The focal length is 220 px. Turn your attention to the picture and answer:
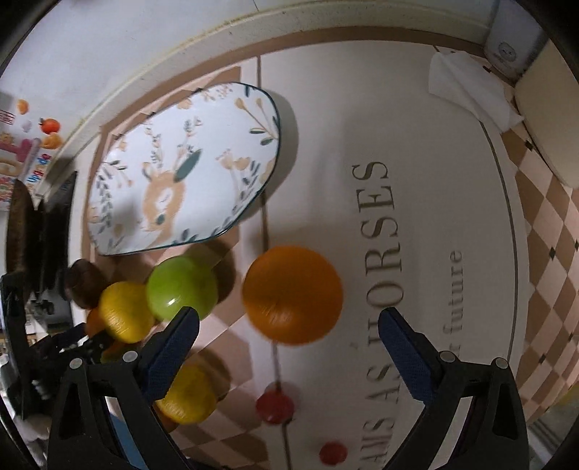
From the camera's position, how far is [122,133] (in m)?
0.249

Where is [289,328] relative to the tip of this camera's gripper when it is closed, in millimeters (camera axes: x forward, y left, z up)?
(-3, 0, -12)

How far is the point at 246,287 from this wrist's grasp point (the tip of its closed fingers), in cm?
3.0

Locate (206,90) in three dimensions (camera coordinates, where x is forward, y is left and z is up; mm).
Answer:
(174, 81, 156)

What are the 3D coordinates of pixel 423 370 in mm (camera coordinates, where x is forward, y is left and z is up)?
(61, -49, -45)

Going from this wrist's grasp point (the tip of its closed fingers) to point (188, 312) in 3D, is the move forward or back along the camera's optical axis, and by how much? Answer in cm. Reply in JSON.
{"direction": "back", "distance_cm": 3.3}

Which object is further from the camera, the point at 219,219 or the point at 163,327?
the point at 163,327

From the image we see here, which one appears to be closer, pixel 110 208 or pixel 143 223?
pixel 143 223

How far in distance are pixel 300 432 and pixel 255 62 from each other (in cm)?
39.5

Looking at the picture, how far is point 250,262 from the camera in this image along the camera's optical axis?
177 millimetres

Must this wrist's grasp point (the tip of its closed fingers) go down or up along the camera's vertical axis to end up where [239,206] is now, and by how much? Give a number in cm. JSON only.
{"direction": "up", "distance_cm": 6.5}

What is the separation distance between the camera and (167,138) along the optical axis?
0.204 meters

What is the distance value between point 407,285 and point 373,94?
170mm

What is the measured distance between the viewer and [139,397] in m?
0.044

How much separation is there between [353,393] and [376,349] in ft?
0.145

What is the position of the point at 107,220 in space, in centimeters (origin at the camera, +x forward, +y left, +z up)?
(22.0, 23.4, 3.3)

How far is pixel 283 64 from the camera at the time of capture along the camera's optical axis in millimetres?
186

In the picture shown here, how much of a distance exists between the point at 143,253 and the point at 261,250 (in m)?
0.143

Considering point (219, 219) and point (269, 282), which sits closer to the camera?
point (269, 282)

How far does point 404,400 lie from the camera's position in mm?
137

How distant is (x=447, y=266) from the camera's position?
139 millimetres

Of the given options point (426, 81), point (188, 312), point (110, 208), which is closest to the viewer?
point (188, 312)

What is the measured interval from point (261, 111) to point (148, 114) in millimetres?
209

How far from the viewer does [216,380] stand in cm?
17.8

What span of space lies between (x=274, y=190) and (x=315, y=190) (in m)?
0.033

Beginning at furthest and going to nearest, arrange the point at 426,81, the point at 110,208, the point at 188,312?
the point at 110,208 > the point at 426,81 > the point at 188,312

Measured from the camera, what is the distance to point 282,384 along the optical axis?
163 mm
